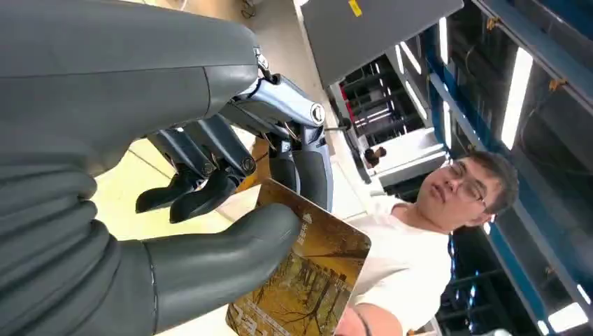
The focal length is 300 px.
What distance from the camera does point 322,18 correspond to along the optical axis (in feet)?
2.290

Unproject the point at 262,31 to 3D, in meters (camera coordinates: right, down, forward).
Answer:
(-0.144, -0.607, 1.327)

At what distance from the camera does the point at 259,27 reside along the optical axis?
1.359 m

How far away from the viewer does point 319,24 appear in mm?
694

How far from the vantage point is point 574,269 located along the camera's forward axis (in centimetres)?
307.9

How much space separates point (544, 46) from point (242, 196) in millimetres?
2910

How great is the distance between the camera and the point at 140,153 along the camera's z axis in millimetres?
411

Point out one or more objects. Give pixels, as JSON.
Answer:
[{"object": "card", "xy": [308, 281]}]

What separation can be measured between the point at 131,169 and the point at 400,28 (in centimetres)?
47.8

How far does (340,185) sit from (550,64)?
2631 mm

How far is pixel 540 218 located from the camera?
132.50 inches

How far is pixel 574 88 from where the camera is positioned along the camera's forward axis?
6.861 ft

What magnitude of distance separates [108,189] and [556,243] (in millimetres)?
4217

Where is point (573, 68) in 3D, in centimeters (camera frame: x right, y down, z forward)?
(199.4, -72.3, 216.3)

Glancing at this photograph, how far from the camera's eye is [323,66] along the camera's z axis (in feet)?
1.983
